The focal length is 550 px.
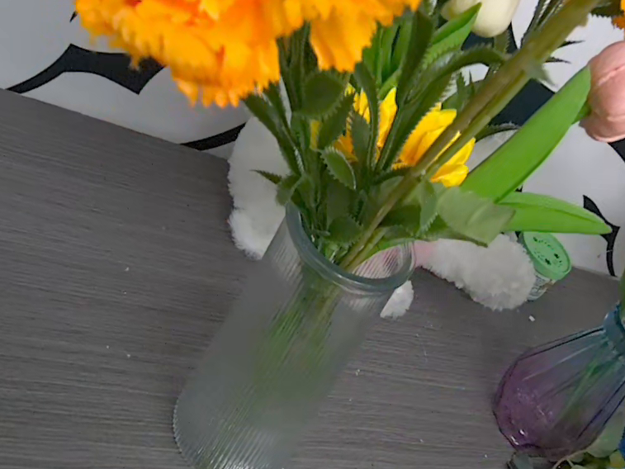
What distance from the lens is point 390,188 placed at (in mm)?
202

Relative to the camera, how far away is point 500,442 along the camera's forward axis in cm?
47.7

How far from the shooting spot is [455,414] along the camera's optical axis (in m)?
0.478

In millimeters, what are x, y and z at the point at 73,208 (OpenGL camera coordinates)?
(-190, 17, -462)

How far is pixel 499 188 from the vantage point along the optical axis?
0.787 feet

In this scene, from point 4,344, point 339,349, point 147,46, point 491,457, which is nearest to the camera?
point 147,46

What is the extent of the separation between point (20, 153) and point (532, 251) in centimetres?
50.4

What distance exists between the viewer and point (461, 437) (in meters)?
0.465

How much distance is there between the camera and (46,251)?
0.425 meters

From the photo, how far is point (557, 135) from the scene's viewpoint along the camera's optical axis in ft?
0.749

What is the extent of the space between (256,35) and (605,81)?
170 millimetres

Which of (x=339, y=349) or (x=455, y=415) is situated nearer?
(x=339, y=349)

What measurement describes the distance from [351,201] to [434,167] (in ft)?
0.127

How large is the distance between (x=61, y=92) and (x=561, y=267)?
54.0 centimetres

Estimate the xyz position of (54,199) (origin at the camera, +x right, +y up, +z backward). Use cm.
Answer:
(-20.3, 2.3, -45.9)

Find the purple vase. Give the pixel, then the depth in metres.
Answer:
(555, 401), 0.438 metres

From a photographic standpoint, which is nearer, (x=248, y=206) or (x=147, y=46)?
(x=147, y=46)

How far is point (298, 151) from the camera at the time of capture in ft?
0.711
